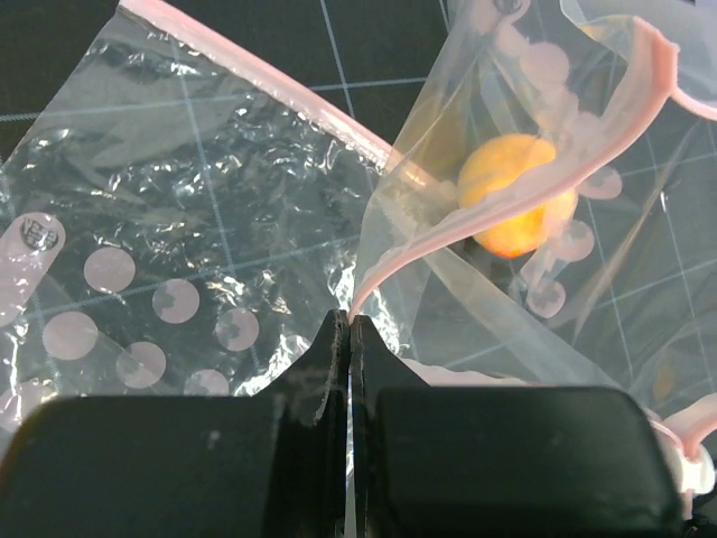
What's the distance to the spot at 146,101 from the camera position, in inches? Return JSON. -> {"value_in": 10.4}
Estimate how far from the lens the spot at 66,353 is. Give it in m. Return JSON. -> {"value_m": 0.237}
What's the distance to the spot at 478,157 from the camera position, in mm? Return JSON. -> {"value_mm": 336}
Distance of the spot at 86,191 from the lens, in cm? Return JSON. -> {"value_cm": 24.8}
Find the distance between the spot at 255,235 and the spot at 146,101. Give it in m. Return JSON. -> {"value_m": 0.104}
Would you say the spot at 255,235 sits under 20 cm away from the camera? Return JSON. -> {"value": false}
